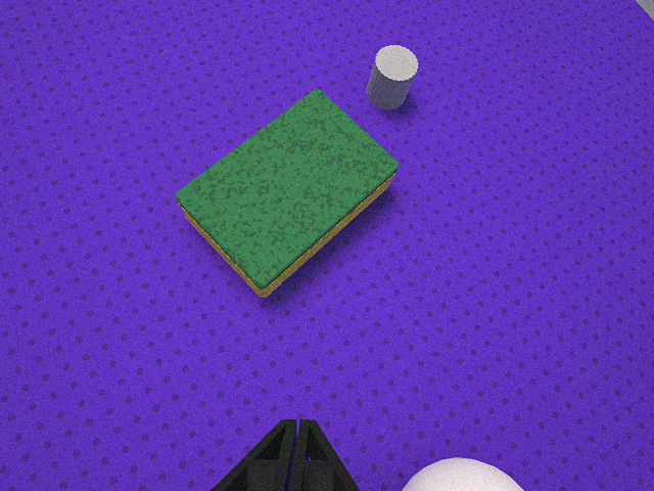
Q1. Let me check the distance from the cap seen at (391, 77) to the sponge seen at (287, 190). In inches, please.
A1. 3.9

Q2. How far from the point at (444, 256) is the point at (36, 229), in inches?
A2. 9.2

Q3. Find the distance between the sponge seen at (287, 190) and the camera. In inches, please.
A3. 9.6

